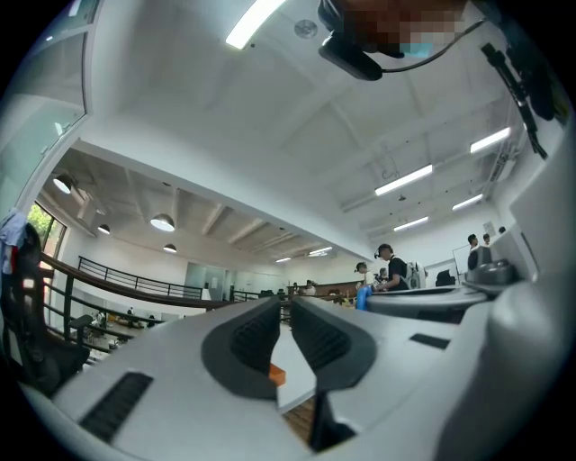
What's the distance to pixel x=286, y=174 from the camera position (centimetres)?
253.0 centimetres.
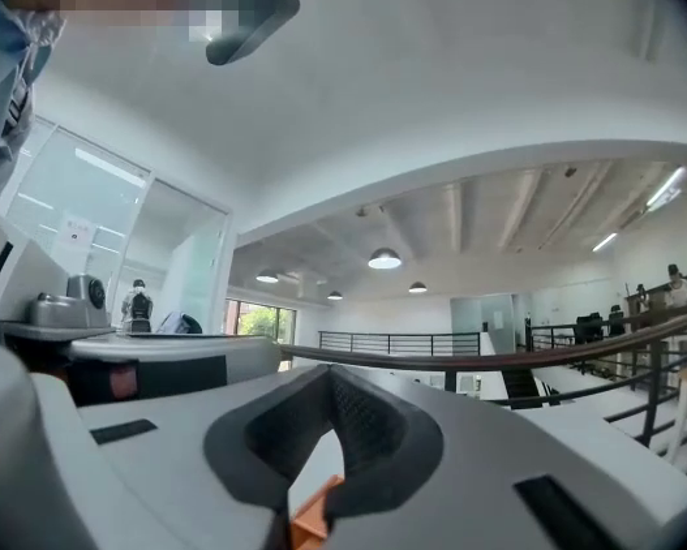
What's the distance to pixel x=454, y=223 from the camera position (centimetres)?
434.5 centimetres.
